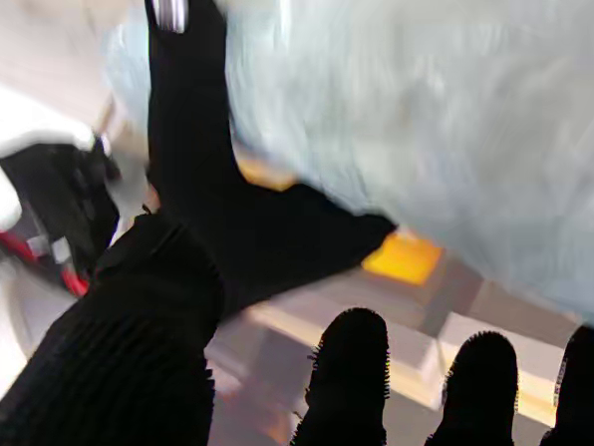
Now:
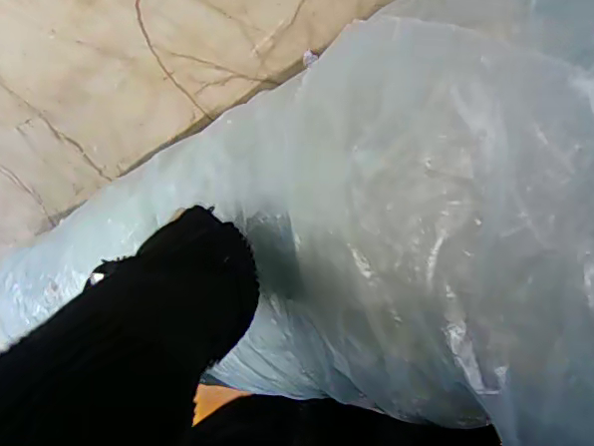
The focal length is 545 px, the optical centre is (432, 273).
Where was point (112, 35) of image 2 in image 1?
out of view
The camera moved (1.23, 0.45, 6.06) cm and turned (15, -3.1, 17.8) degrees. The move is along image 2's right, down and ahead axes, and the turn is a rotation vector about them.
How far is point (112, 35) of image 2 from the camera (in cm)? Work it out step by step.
Match in image 1: out of view, so can't triangulate
Depth ~ 14.2 cm
